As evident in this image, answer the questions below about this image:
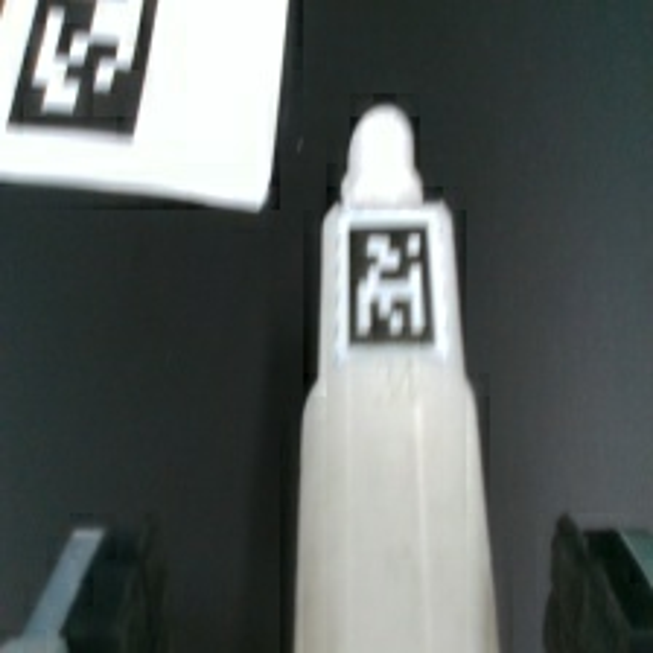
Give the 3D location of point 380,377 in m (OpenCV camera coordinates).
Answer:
(0.010, 0.006, 0.092)

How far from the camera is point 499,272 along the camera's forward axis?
142 millimetres

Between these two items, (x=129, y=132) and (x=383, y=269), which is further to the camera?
(x=129, y=132)

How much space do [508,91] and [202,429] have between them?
0.117 m

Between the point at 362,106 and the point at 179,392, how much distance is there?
0.079 m

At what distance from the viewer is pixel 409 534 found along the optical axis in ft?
0.279

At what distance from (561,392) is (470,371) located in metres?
0.026

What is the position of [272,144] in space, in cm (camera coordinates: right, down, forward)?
(-2.0, -3.3, 15.3)

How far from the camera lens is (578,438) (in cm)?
13.0

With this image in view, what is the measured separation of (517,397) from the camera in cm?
13.3

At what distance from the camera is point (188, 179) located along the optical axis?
5.96 inches

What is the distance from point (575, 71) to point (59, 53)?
0.588 feet

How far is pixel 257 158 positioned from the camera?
15.2 centimetres

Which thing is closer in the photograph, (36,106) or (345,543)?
(345,543)

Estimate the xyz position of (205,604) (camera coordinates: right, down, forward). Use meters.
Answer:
(-0.034, 0.043, 0.125)

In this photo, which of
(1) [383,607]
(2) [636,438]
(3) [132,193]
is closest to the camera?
(1) [383,607]

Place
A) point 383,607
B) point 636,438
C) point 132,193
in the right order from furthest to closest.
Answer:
1. point 132,193
2. point 636,438
3. point 383,607

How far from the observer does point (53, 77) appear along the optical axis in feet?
0.531

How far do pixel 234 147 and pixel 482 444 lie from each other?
0.094 metres

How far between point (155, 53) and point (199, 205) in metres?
0.038

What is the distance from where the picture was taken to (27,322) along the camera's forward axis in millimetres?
143

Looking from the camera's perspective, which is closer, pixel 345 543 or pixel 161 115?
pixel 345 543

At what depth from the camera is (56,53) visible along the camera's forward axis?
16.4 centimetres
